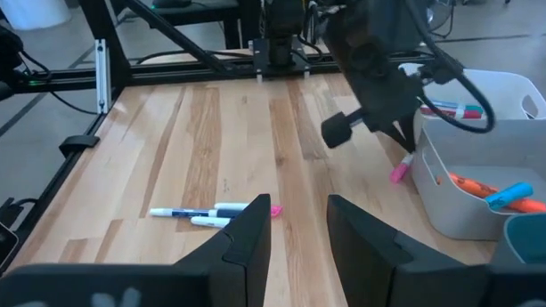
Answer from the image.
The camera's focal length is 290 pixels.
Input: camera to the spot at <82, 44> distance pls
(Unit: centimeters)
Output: About 297.4 cm.
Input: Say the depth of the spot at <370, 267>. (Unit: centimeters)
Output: About 7.0 cm.
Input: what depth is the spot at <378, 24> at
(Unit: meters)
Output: About 0.266 m.
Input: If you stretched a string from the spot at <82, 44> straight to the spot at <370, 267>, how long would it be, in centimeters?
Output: About 371.3 cm.
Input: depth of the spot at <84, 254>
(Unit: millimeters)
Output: About 332 mm.
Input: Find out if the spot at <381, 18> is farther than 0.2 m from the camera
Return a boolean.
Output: True
